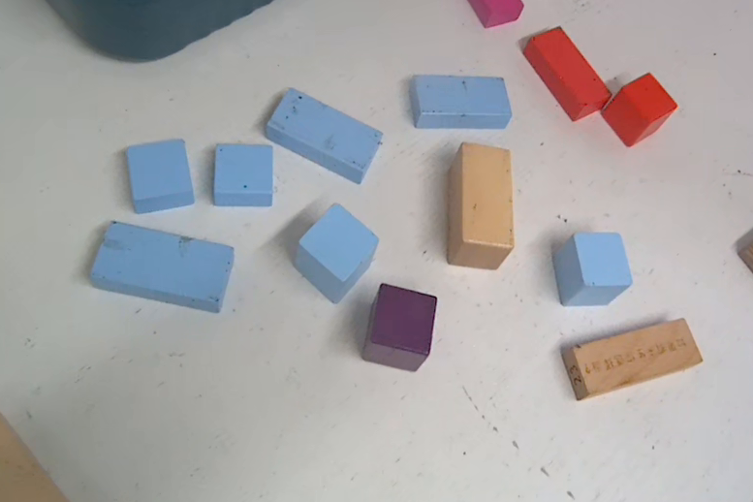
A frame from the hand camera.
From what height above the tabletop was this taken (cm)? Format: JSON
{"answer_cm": 32.5}
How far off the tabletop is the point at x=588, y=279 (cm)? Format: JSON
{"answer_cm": 2.8}
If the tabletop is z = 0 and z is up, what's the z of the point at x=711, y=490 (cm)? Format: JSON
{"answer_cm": 0.0}
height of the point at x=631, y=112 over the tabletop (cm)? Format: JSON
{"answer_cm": 2.1}
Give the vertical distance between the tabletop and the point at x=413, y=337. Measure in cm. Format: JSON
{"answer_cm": 2.8}
